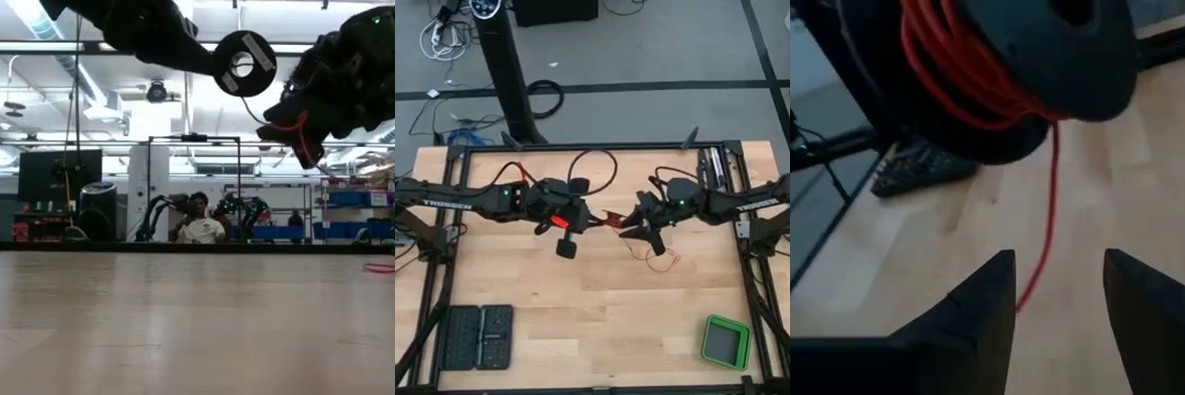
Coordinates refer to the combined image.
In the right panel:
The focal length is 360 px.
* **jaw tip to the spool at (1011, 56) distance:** 2.4 inches.
